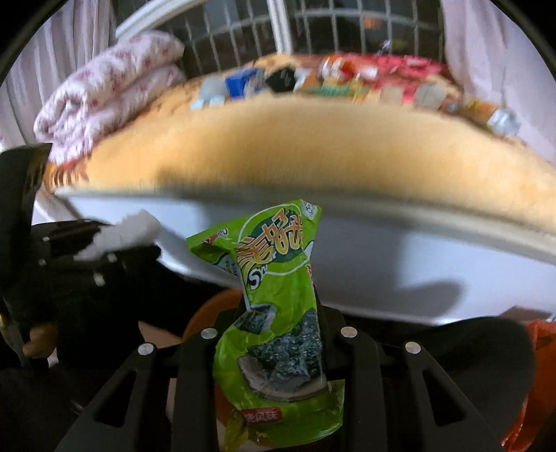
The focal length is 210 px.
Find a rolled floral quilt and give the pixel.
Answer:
(104, 87)

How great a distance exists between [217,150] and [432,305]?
1.515 feet

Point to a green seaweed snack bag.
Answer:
(275, 278)

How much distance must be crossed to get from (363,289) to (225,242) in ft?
1.090

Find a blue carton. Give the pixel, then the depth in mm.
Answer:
(242, 82), 307 mm

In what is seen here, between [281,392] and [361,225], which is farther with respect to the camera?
[361,225]

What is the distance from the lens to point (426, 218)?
16.9 cm

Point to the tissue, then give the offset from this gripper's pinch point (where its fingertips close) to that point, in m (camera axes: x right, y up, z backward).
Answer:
(122, 233), offset (-0.125, 0.043, -0.006)

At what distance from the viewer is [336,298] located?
43.1 centimetres

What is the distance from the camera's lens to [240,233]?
4.04 inches

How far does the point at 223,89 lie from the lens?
32.9 centimetres

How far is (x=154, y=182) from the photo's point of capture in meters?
0.224

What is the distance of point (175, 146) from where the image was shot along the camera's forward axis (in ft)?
0.683

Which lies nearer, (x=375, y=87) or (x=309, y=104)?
(x=309, y=104)

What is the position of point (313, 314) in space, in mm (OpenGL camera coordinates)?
(14, -30, -84)

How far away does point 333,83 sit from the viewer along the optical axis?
23.5cm

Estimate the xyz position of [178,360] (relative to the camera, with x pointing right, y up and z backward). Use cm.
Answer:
(-4.1, -4.8, -7.0)

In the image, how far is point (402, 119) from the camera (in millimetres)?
156

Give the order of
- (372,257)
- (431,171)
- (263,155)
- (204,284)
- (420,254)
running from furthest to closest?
1. (204,284)
2. (372,257)
3. (420,254)
4. (263,155)
5. (431,171)

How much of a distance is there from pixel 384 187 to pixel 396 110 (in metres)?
0.113
